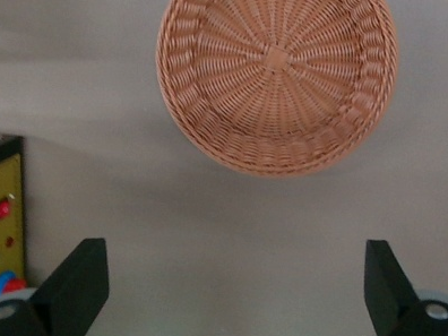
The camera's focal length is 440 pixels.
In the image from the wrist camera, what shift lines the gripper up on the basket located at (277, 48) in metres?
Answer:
right: 0.022 m, up: 0.058 m
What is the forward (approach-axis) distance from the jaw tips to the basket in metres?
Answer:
0.424 m
